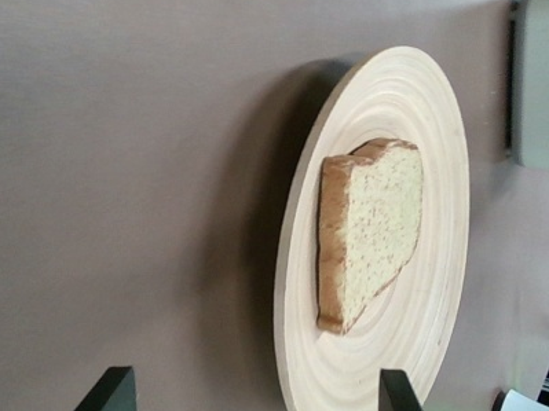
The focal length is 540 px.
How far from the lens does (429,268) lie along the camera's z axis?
0.488 m

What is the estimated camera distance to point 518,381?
1036 millimetres

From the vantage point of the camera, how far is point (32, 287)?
21.4 cm

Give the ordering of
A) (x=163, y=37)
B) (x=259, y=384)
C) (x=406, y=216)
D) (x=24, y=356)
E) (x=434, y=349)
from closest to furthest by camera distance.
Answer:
(x=24, y=356) → (x=163, y=37) → (x=259, y=384) → (x=406, y=216) → (x=434, y=349)

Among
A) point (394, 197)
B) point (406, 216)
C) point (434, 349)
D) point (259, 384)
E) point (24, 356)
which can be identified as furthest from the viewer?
point (434, 349)

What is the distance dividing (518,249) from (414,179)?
0.604 meters

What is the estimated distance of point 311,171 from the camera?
296 mm

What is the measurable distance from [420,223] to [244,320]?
18.9cm

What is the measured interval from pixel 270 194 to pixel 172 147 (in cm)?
8.6

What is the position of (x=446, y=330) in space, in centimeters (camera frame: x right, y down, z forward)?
(16.7, 12.1, 51.0)

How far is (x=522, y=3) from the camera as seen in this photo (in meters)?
0.735

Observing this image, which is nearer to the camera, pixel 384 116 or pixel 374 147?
pixel 374 147

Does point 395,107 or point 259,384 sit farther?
point 395,107

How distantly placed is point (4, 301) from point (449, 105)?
0.367 metres

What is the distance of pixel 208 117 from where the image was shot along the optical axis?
0.283m

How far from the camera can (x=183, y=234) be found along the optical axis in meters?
0.278

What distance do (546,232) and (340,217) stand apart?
98.2cm

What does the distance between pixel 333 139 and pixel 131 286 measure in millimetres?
147

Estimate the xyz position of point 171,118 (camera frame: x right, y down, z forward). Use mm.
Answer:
(-50, -43, 263)

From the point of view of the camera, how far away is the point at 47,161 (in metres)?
0.214

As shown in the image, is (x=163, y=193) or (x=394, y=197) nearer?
(x=163, y=193)

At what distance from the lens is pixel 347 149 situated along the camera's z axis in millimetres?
352

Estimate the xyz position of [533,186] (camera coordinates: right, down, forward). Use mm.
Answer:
(483, -36, 979)
